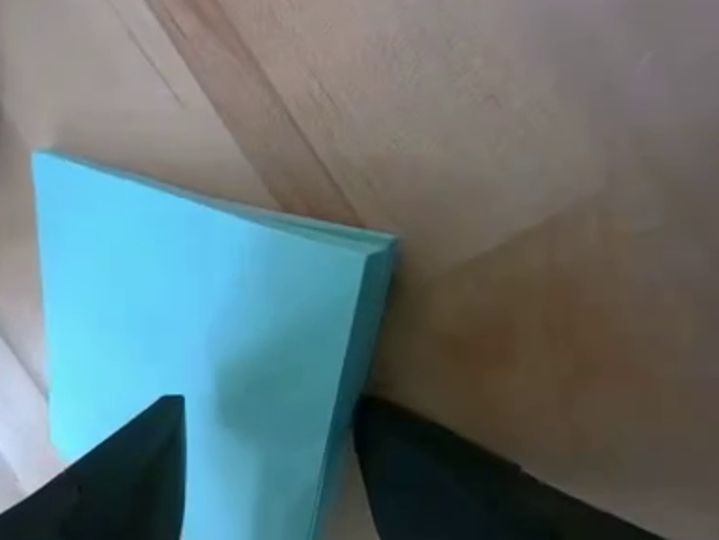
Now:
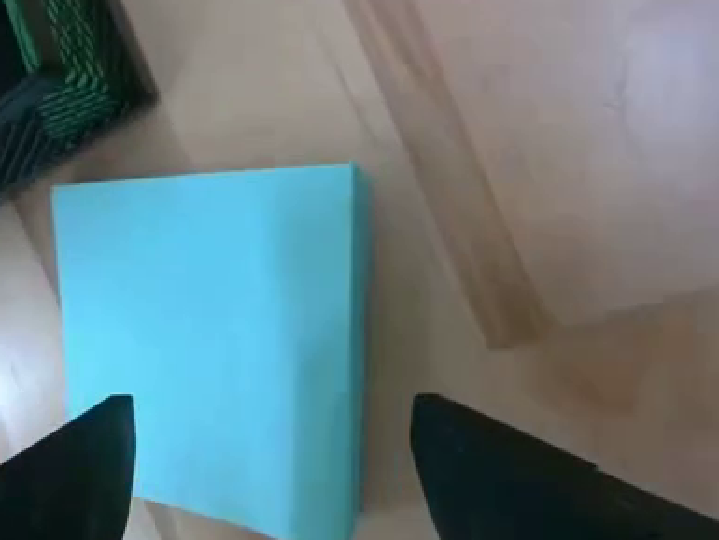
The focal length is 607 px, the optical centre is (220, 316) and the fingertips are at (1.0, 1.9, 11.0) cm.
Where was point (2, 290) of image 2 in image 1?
out of view
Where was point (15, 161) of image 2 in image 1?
out of view
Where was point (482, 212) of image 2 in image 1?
[301, 156]
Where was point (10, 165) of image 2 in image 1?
out of view
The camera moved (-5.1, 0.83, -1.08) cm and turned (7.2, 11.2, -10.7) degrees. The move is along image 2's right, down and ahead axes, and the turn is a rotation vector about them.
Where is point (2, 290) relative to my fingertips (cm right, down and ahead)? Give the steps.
Same point in image 1: out of view, so can't triangulate
Estimated depth ≈ 16.6 cm
Right of the camera = (x − centre x) × depth / focal length = (2 − 220) × 16.6 / 607 = -6.0 cm
Down from the camera = (y − centre y) × depth / focal length = (290 − 316) × 16.6 / 607 = -0.7 cm
Offset = (right, down, depth) − fingertips = (-6.0, -0.7, 16.6) − (1.0, 1.9, 11.0) = (-7.0, -2.6, 5.6) cm
Between the fingers? no
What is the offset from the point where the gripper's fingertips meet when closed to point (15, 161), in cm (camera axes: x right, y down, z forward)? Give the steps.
Same point in image 1: out of view, so can't triangulate
Estimated depth ≈ 13.8 cm
Right of the camera = (x − centre x) × depth / focal length = (15 − 220) × 13.8 / 607 = -4.7 cm
Down from the camera = (y − centre y) × depth / focal length = (161 − 316) × 13.8 / 607 = -3.5 cm
Offset = (right, down, depth) − fingertips = (-4.7, -3.5, 13.8) − (1.0, 1.9, 11.0) = (-5.7, -5.4, 2.8) cm
Between the fingers? no
